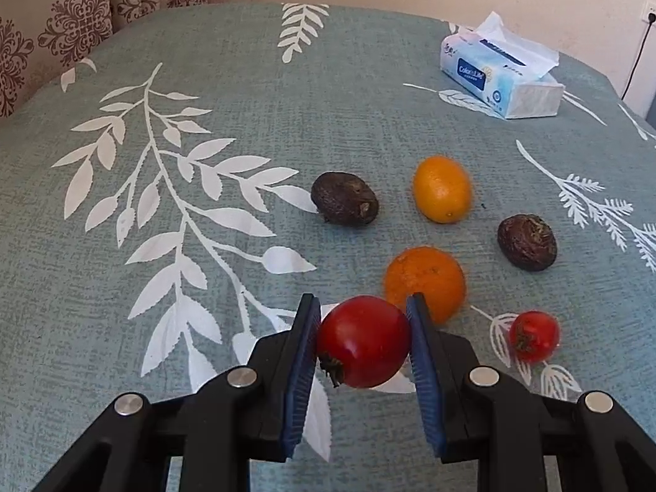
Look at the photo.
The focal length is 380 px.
1. To grasp the dark round fruit seen at (x=343, y=199), what opening width is needed? No need to be exact. Tell me briefly.
I'd estimate 4 centimeters.
2. Find the distance between the tissue box and the camera. No need to be exact. Tell me briefly.
37 centimeters or so.
3. Not the pixel distance, the real one: how far is the dark round fruit seen at (x=343, y=199) from the tissue box seen at (x=482, y=67)? No need to be exact. Tell me briefly.
Around 25 centimeters.
4. Looking at this photo, what's the depth of the dark round fruit seen at (x=343, y=199)? No need to be exact. Tell me briefly.
Roughly 21 centimeters from the viewpoint.
